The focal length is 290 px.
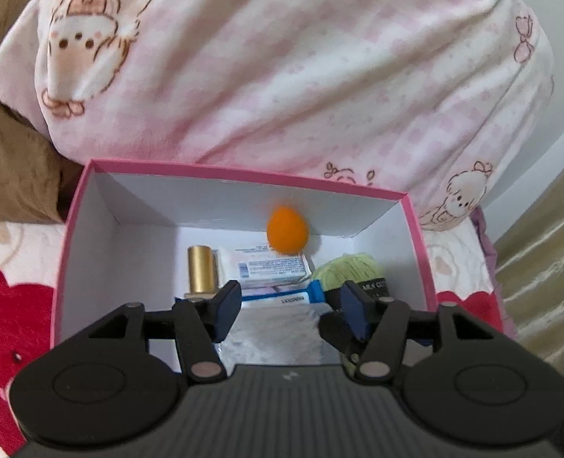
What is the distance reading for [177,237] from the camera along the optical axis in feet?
0.98

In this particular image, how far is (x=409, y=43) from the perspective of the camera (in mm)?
218

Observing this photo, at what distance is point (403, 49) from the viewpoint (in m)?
0.22

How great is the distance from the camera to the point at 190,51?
7.37 inches

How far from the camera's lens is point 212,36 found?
7.25 inches

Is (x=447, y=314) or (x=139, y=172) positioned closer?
(x=447, y=314)

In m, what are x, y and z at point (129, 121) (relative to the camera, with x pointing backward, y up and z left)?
(-0.211, 0.092, 0.132)

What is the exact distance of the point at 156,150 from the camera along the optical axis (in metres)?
0.24

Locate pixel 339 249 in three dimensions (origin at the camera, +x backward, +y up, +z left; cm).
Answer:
(-35.5, -2.6, -7.2)

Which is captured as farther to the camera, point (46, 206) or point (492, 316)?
point (492, 316)

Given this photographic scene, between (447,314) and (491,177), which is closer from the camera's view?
(447,314)

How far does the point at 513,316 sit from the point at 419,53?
2.778 ft

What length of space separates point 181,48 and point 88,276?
0.651 ft

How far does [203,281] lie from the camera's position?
0.856 feet

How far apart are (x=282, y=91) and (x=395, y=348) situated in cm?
23.4

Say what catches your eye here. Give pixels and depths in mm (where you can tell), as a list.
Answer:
- blue-edged tissue pack (286, 301)
- pink box (72, 229): 166 mm
- pink checked plush blanket (305, 79): 234 mm
- gold cylinder (201, 269): 266 mm
- white labelled packet (264, 269): 283 mm
- orange egg-shaped sponge (287, 230): 282 mm

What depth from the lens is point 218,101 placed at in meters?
0.23

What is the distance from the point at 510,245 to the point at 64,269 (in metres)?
0.95
